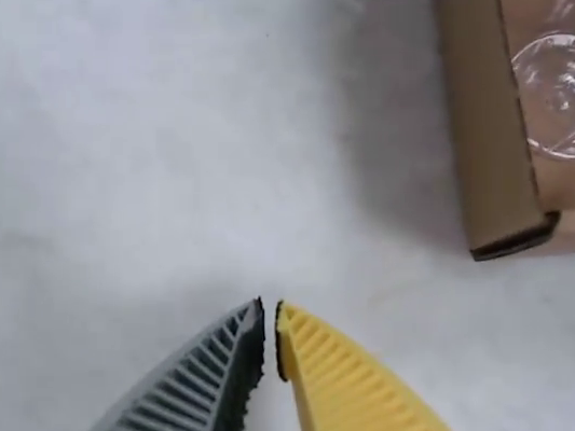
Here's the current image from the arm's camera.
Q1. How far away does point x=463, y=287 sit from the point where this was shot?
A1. 14.8 cm

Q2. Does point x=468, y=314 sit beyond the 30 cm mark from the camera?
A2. No

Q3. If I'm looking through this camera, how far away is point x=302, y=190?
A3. 15.3 cm

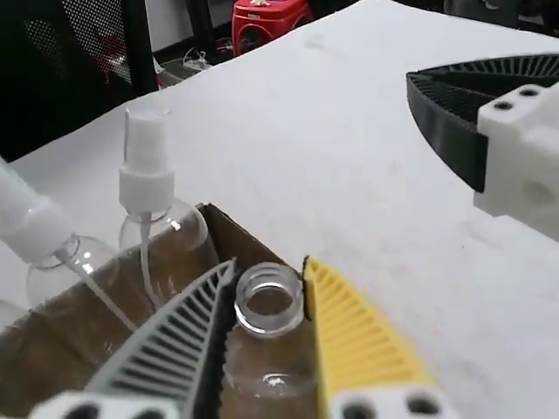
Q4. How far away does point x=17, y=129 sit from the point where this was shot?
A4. 46.5 cm

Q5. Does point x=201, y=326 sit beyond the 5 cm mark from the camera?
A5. Yes

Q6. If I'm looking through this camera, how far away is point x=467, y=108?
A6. 14.6 cm

